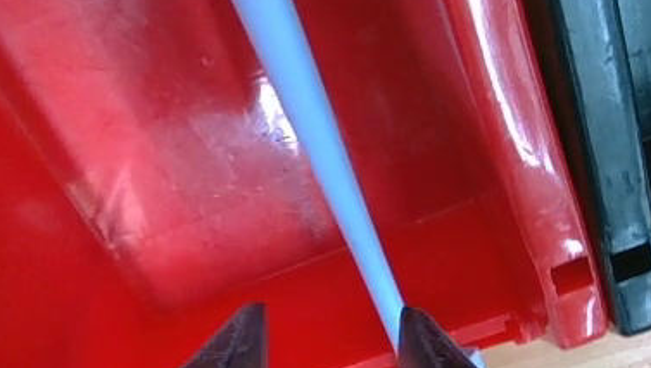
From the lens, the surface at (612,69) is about 0.104m away.
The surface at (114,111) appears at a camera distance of 0.186m.
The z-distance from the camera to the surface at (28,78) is 0.179m.
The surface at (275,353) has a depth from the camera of 0.189m.
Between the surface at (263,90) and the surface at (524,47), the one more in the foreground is the surface at (524,47).
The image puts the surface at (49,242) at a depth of 0.174m.
